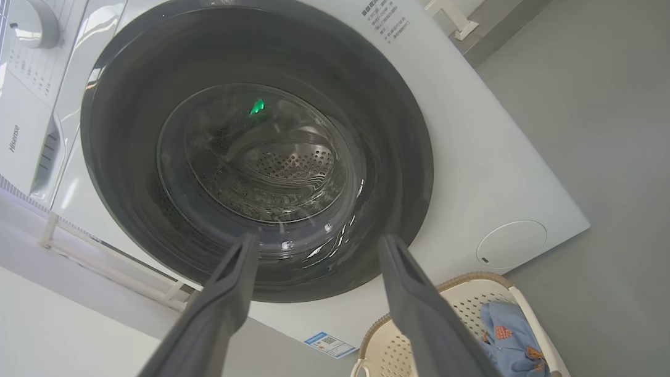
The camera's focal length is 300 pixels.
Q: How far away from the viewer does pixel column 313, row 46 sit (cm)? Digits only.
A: 29.8
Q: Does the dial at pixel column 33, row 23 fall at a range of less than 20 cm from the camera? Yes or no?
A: No
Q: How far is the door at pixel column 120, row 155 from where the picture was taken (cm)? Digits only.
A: 37.7
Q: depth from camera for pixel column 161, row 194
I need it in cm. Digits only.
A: 43.3
